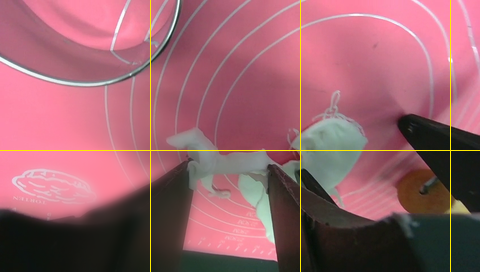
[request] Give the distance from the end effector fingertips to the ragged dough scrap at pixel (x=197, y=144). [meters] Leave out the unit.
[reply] 0.024
